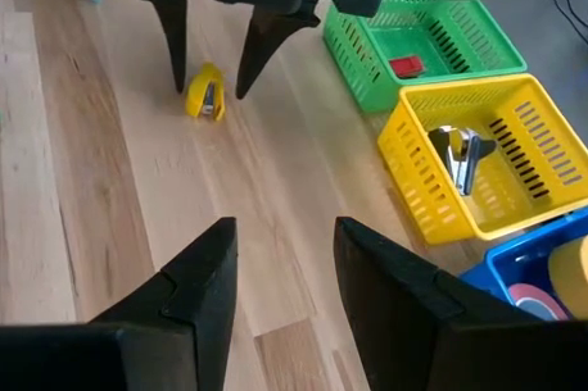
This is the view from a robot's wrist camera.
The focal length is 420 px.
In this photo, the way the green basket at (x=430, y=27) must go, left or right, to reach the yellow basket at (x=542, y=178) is right.
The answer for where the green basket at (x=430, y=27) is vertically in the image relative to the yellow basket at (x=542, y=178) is up.
